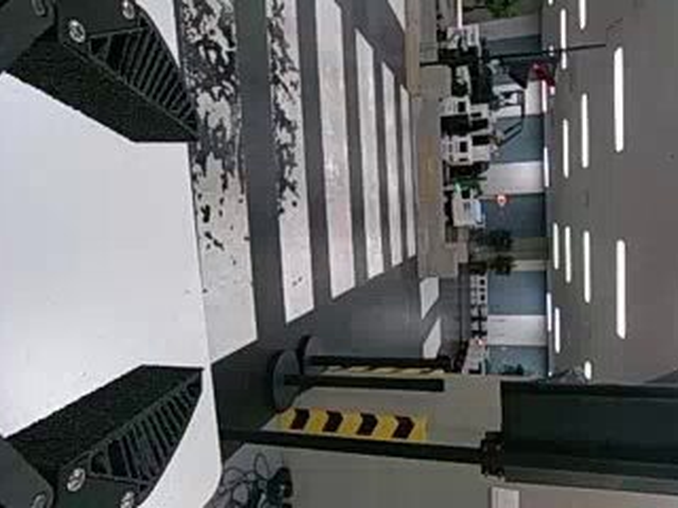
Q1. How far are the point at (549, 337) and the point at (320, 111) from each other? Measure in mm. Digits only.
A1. 11138

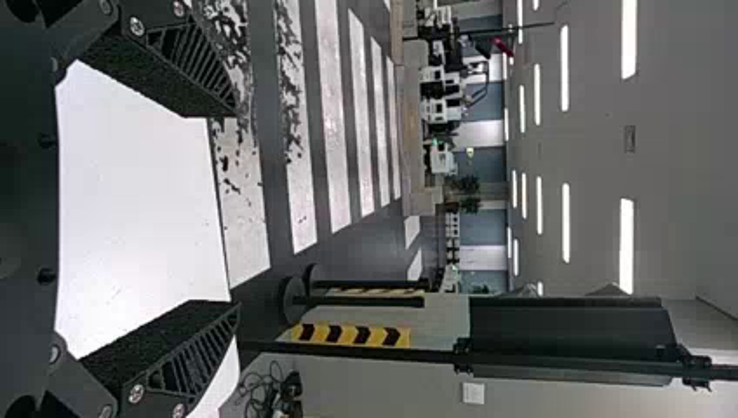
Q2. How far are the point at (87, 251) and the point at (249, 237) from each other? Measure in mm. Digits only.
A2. 1677

